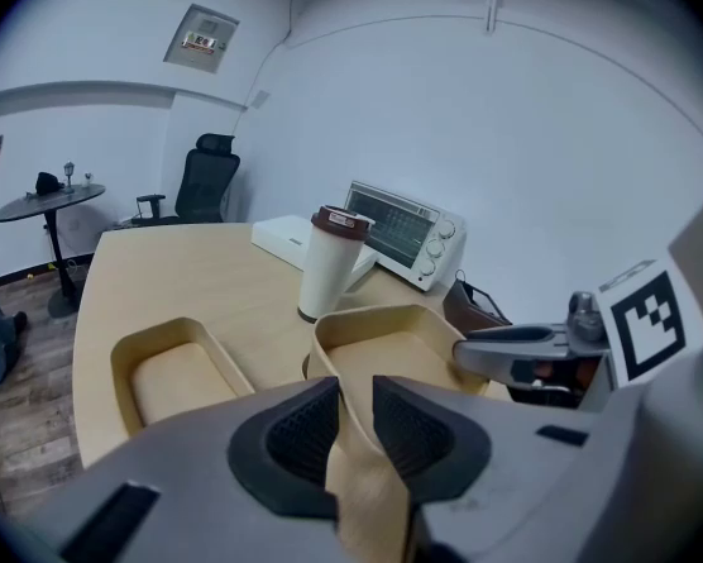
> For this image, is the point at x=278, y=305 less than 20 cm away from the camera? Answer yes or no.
No
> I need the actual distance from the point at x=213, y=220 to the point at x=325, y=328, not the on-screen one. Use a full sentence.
The Euclidean distance from the point at x=213, y=220 to the point at x=325, y=328 measures 144.6 cm.
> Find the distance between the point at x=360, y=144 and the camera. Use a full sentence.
The depth of the point at x=360, y=144 is 87.0 cm.
